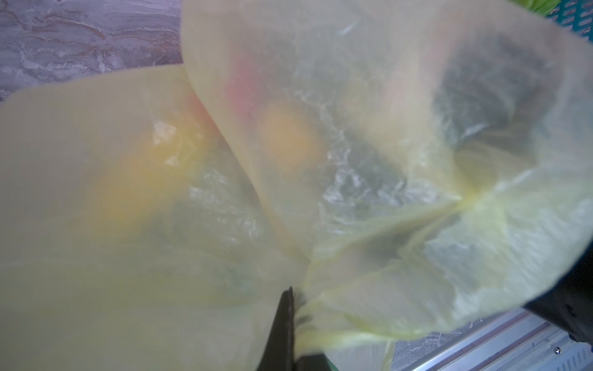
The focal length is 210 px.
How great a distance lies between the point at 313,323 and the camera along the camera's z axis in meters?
0.079

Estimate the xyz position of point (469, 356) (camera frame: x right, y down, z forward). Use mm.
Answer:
(232, 215, 275)

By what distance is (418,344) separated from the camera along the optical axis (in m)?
0.264

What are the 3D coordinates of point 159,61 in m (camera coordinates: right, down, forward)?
(-0.141, -0.117, 0.217)

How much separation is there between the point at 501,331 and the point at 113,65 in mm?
558

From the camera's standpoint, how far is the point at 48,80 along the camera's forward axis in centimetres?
19.9

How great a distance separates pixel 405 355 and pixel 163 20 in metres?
0.457

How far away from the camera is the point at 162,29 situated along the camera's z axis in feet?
0.718

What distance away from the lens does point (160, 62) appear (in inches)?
8.56

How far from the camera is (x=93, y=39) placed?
20.7 cm

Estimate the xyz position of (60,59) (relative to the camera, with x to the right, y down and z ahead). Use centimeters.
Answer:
(-22.7, -11.1, 20.1)

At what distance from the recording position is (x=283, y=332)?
69mm

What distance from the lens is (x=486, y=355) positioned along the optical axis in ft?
0.916

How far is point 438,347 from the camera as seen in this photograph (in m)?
0.269
